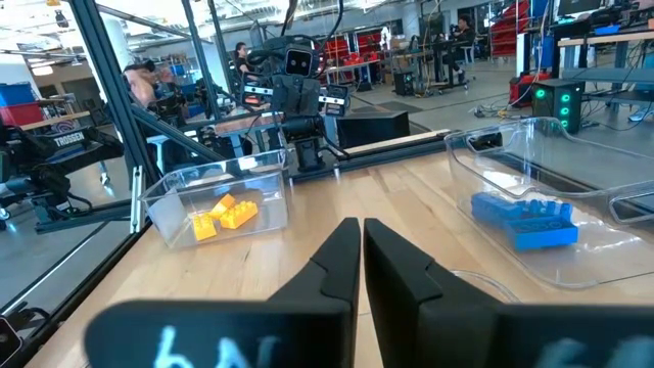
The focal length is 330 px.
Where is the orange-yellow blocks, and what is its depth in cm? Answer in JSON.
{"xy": [226, 216], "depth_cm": 53.0}
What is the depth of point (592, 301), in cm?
29.5
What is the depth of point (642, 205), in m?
0.398
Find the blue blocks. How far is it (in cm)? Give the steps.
Pixel: (523, 221)
Endpoints: (475, 218), (577, 231)
Apparent size = √((577 - 475)² + (231 - 218)²) = 103 px
True size ≈ 12.0 cm
Distance from the camera = focal length · true size / apparent size = 330 · 12.0 / 103 = 38.4 cm
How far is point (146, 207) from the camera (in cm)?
50.7
